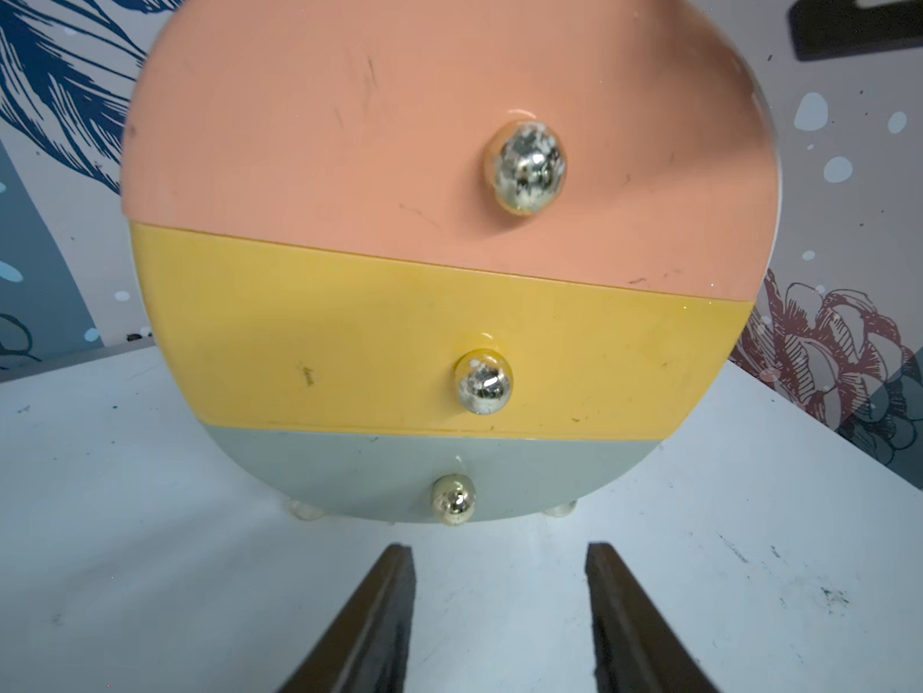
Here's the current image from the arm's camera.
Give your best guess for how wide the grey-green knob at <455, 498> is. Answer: around 2.0 cm
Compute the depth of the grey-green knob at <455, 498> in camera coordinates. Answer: around 16.9 cm
